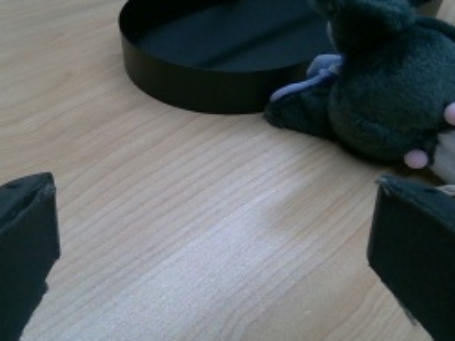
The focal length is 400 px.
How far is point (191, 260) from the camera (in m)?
0.174
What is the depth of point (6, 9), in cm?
36.4
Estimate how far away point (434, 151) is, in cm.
18.5
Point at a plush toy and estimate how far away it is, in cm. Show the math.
Position in the image: (403, 97)
Opposite edges: (402, 160), (454, 28)
Apparent span = sqrt((454 - 402)^2 + (160 - 28)^2) = 142 px
Actual span: about 6.2 cm
Distance = focal length * actual span / apparent span = 400 * 6.2 / 142 = 17.5 cm
